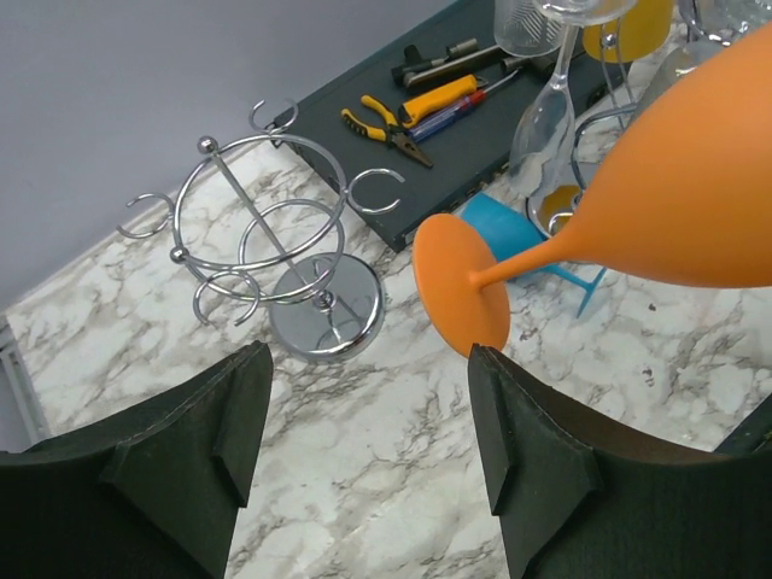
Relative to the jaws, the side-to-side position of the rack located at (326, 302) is 2.8 inches left.
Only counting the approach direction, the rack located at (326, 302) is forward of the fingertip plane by 11.0 inches.
